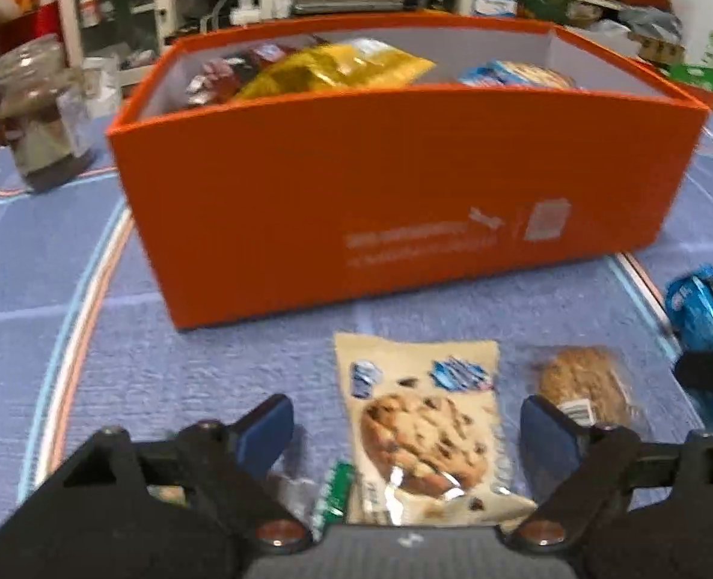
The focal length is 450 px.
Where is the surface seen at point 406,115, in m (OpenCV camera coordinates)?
(0.017, -0.062, 0.151)

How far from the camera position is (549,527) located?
5.7 cm

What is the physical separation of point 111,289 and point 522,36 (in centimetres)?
33.5

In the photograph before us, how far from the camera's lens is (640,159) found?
0.610 feet

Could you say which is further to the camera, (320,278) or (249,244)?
(320,278)

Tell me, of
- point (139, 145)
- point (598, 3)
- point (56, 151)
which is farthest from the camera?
point (598, 3)

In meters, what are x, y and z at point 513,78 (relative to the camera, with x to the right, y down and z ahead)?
(0.087, -0.122, 0.226)

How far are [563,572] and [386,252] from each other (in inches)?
6.24

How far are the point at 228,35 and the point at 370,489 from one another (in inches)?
11.01

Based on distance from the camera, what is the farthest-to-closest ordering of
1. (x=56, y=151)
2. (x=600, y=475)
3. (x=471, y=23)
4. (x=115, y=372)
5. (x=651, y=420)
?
(x=56, y=151)
(x=471, y=23)
(x=115, y=372)
(x=651, y=420)
(x=600, y=475)

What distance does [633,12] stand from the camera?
1.184 metres

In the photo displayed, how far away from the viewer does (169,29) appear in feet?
4.236

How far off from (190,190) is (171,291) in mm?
52

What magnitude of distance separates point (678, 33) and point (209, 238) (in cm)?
188.6

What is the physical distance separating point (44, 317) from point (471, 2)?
59.45 inches

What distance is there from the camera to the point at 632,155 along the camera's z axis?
0.183 metres

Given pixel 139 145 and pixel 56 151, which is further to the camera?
pixel 56 151

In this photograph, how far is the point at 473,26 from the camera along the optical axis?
281 mm

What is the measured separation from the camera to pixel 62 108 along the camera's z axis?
0.965 ft

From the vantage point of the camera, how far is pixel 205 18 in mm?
1241

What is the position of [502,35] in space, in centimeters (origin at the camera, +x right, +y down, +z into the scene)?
(10.5, -19.5, 28.8)

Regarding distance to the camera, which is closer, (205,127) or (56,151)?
(205,127)

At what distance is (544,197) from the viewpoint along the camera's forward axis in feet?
0.627
